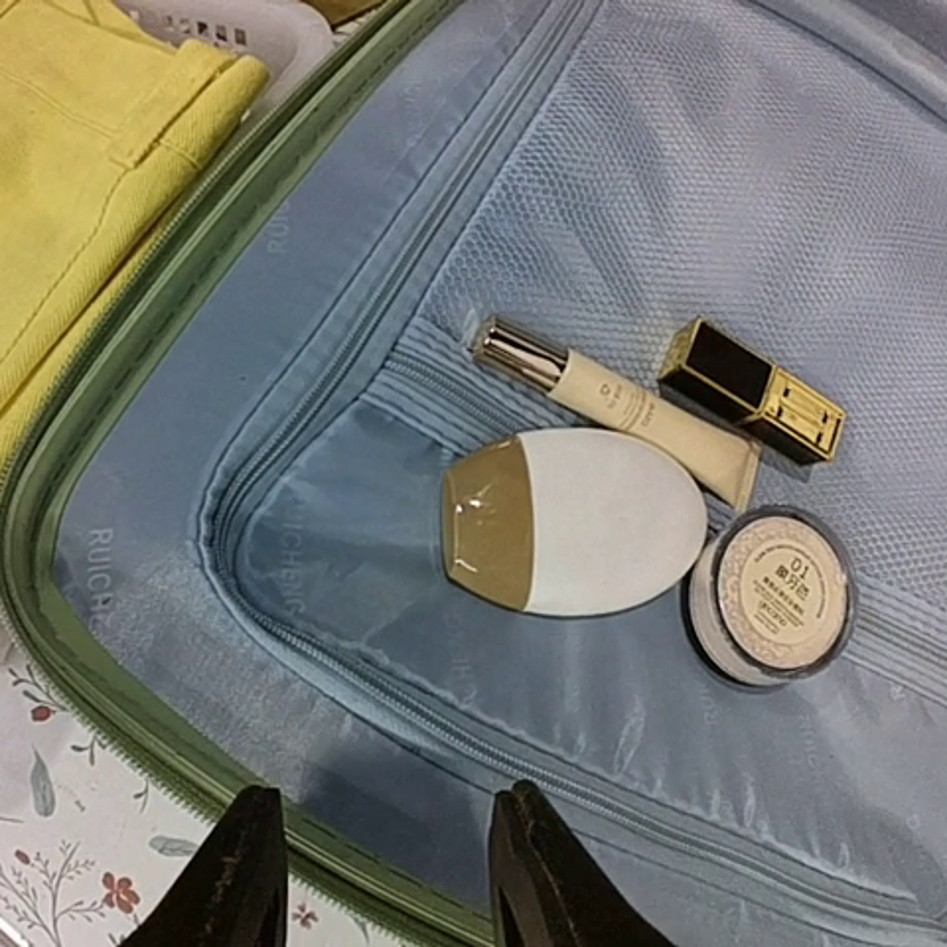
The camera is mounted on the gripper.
**In this photo, which way should my eyes move to go from the round compact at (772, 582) to the luggage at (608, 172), right or left?**
left

**Is a leftward sweep from the image centre the one that risks meeting the cream tube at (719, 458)?**
no

**Should a stitched panorama frame go on the left or right edge to reveal more space on the luggage's side of the gripper?**
right

